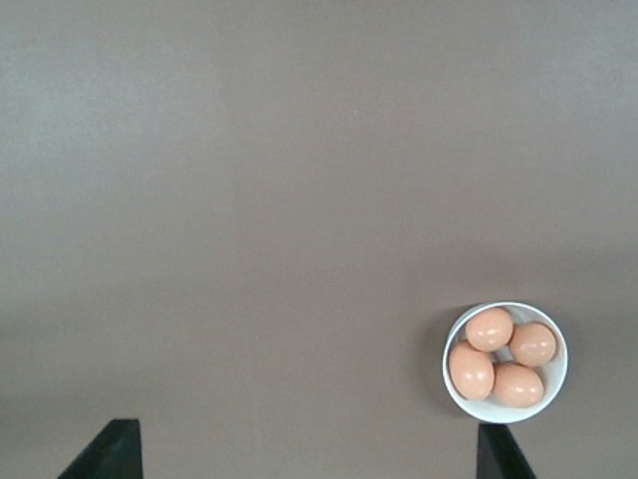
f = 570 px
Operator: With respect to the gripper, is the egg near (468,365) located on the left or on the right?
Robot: Right
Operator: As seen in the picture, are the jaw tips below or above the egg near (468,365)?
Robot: Below
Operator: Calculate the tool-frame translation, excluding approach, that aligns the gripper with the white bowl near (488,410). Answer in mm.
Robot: 144 millimetres right, 159 millimetres down
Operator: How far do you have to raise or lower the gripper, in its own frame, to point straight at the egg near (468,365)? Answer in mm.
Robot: 112 millimetres down
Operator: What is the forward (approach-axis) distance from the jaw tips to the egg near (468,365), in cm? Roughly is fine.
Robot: ~36 centimetres
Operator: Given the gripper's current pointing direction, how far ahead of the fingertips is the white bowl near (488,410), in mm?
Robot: ~364 millimetres
